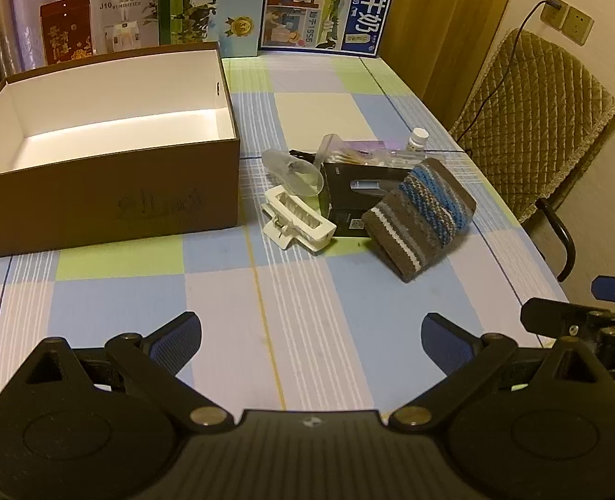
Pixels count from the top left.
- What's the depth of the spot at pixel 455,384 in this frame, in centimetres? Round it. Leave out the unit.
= 7
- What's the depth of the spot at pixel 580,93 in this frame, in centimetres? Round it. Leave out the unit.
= 59
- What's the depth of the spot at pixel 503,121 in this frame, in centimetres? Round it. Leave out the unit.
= 84
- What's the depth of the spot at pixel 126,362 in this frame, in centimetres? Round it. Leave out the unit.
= 8
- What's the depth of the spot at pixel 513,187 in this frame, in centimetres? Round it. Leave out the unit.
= 84
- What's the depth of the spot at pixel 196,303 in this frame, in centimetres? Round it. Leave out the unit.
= 31
